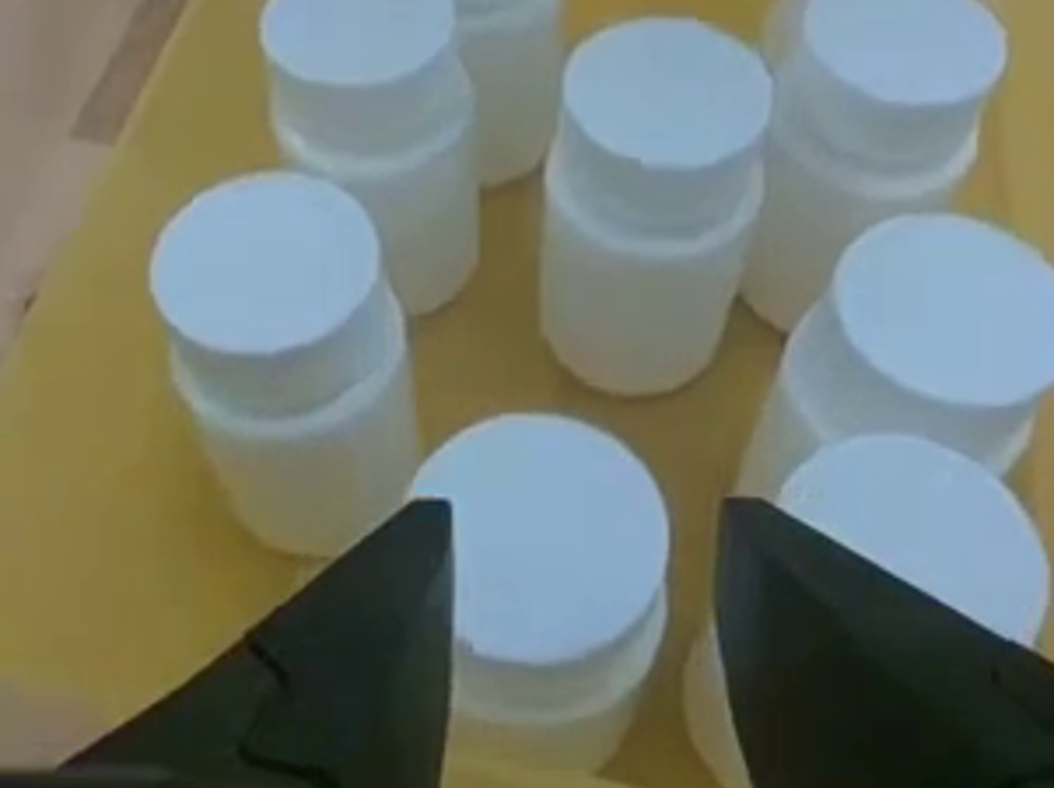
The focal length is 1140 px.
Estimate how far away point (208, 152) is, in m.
0.216
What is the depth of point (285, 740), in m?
0.061
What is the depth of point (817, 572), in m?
0.087
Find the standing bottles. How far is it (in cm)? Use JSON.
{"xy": [656, 201], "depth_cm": 19.1}
